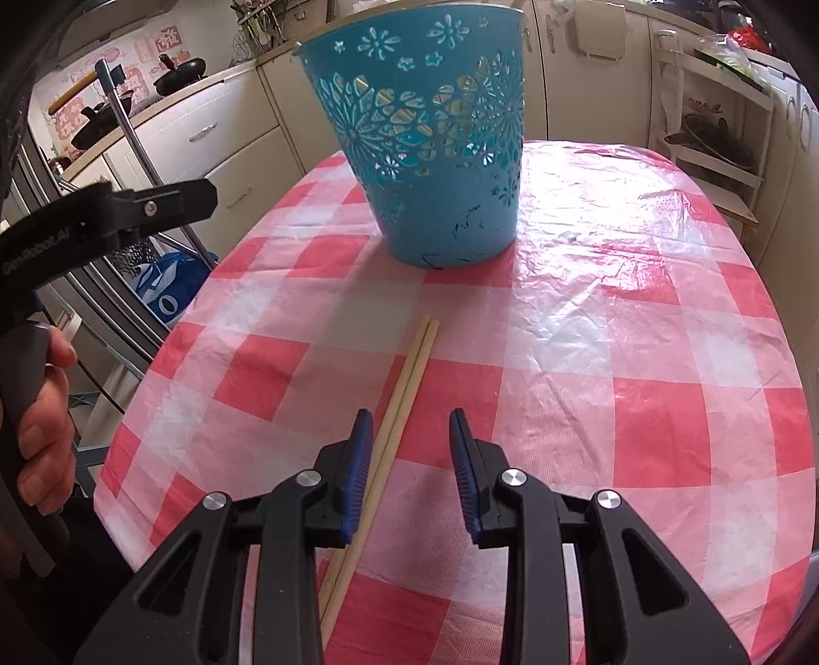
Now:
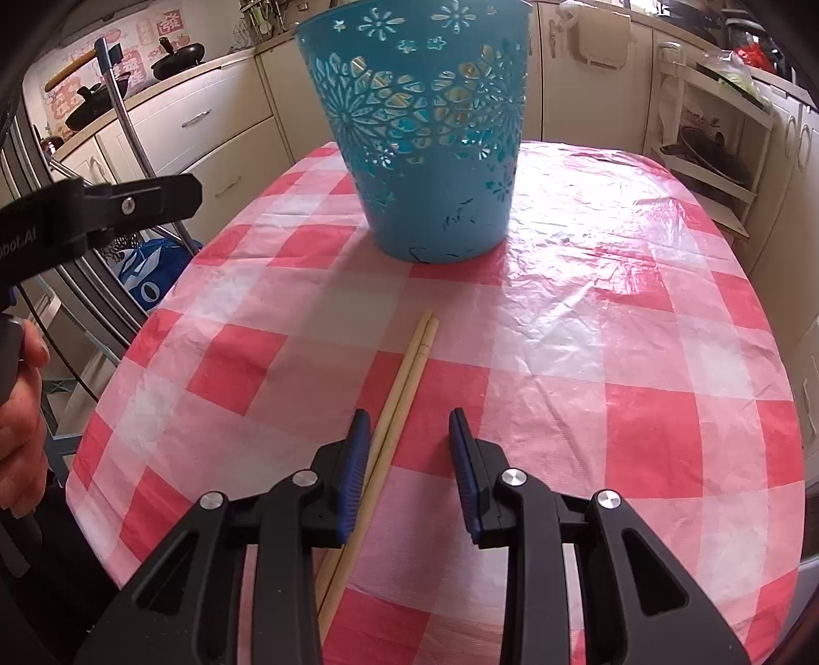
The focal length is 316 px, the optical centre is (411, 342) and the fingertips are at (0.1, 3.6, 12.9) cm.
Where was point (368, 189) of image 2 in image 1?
[379, 200]
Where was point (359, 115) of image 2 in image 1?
[365, 132]
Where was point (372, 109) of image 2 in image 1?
[378, 125]
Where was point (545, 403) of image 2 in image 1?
[556, 398]
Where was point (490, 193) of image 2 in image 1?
[496, 199]
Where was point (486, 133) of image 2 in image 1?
[488, 142]
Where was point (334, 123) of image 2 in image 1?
[342, 138]
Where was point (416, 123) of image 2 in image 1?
[421, 136]
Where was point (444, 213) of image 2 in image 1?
[452, 220]
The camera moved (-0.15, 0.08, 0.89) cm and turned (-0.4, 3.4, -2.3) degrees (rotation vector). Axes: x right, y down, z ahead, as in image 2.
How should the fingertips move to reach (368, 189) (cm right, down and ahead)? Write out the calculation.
Same point in image 1: (379, 200)
Lens distortion: small
With the camera's turn undone = (379, 200) rotated by (0.4, -3.4, 2.3) degrees = (366, 195)
Disparity in y = 195 − 189 = 6 px, too small to triangulate
Depth ≈ 16.5 cm
Right of the camera ≈ -2.5 cm
Down from the camera ≈ -8.8 cm
From the fingertips = (right, down, depth) − fingertips = (-2.5, -8.8, 16.5) − (0.1, 3.6, 12.9) = (-2.6, -12.4, 3.6) cm
Is that point where the fingertips would close? no
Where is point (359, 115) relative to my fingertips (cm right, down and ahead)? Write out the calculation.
Same point in image 1: (365, 132)
Lens distortion: too large to triangulate
Depth ≈ 12.0 cm
Right of the camera ≈ -2.5 cm
Down from the camera ≈ -10.8 cm
From the fingertips = (right, down, depth) − fingertips = (-2.5, -10.8, 12.0) − (0.1, 3.6, 12.9) = (-2.6, -14.4, -0.9) cm
Is that point where the fingertips would close? no
